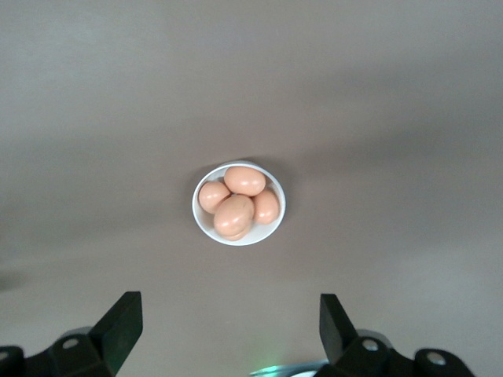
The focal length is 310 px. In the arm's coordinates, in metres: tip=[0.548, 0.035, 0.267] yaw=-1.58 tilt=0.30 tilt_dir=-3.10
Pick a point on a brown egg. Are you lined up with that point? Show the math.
Brown egg: pixel (247, 181)
Spot straight below the gripper: (239, 163)
Offset right in the picture ≈ 0.009 m
Offset up in the picture ≈ -0.022 m
Picture right, in the arm's axes = (cos(yaw), sin(yaw)) = (cos(-1.58), sin(-1.58)) = (-0.009, -1.000)
Picture up, in the arm's axes = (-sin(yaw), cos(yaw)) = (1.000, -0.009)
Move = offset right × picture right + offset up × picture up = 0.009 × (-0.009, -1.000) + (-0.022) × (1.000, -0.009) = (-0.022, -0.009) m
New position = tip + move = (0.548, 0.035) + (-0.022, -0.009) = (0.526, 0.026) m
Distance to move = √((-0.022)² + (-0.009)²) = 0.024 m
Lined up (within 0.02 m)? 0.024 ≥ 0.02, so no
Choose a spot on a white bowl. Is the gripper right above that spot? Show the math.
White bowl: pixel (259, 232)
Spot straight below the gripper: (239, 163)
Offset right in the picture ≈ 0.025 m
Offset up in the picture ≈ -0.098 m
Picture right, in the arm's axes = (cos(yaw), sin(yaw)) = (cos(-1.58), sin(-1.58)) = (-0.009, -1.000)
Picture up, in the arm's axes = (-sin(yaw), cos(yaw)) = (1.000, -0.009)
Move = offset right × picture right + offset up × picture up = 0.025 × (-0.009, -1.000) + (-0.098) × (1.000, -0.009) = (-0.098, -0.024) m
New position = tip + move = (0.548, 0.035) + (-0.098, -0.024) = (0.450, 0.011) m
Distance to move = √((-0.098)² + (-0.024)²) = 0.101 m
Lined up (within 0.02 m)? 0.101 ≥ 0.02, so no
